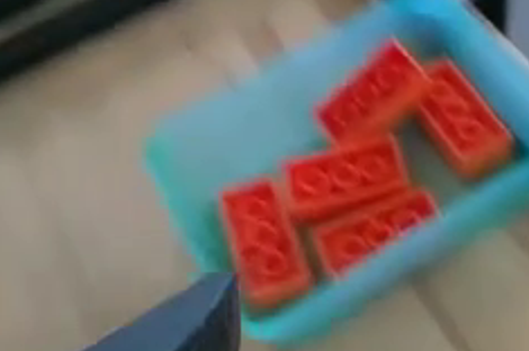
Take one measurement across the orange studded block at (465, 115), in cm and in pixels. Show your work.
Real size ≈ 3.5 cm
Opposite edges: (434, 140), (483, 101)
Size in pixels = √((483 − 434)² + (140 − 101)²) = 63 px
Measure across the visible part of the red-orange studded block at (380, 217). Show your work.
Real size ≈ 6.3 cm
Opposite edges: (320, 257), (422, 191)
Size in pixels = √((422 − 320)² + (257 − 191)²) = 121 px
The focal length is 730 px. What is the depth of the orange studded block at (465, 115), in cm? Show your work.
Distance from the camera = focal length × real size / size in pixels = 730 × 3.5 / 63 = 40.6 cm
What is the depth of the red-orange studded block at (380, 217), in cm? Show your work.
Distance from the camera = focal length × real size / size in pixels = 730 × 6.3 / 121 = 38.0 cm
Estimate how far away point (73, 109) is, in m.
0.463
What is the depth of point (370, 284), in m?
0.350
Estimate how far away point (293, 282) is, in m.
0.366
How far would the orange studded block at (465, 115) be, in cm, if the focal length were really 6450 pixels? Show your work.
Distance from the camera = focal length × real size / size in pixels = 6450 × 3.5 / 63 = 358.3 cm
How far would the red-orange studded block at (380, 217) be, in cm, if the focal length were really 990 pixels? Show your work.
Distance from the camera = focal length × real size / size in pixels = 990 × 6.3 / 121 = 51.5 cm
